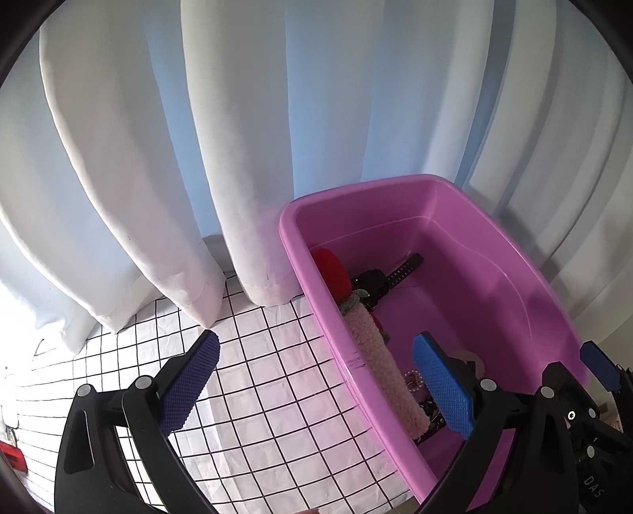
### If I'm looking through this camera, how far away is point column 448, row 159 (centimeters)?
Estimated at 27.4 cm.

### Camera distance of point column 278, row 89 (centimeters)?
The depth is 15.6 cm.

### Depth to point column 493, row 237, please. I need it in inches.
Looks like 9.3 in.

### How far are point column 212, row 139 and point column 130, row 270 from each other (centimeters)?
I'd say 26.4 cm.

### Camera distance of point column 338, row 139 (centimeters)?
Its depth is about 23.4 cm.

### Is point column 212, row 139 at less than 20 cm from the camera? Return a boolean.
true

